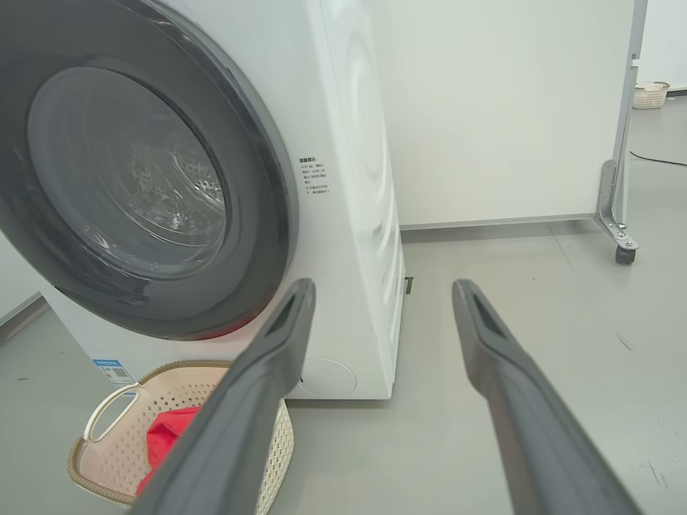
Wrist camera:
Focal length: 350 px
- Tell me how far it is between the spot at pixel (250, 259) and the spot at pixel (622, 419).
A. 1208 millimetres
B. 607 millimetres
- B
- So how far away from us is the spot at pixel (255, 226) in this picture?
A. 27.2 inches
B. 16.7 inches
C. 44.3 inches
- B
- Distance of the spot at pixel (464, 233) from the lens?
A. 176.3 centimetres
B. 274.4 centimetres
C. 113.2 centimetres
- C
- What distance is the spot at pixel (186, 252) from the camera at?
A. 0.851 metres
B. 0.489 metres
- B
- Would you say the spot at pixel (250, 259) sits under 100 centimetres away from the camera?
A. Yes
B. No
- A
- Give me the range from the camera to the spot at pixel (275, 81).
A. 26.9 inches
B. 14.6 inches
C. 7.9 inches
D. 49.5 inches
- B
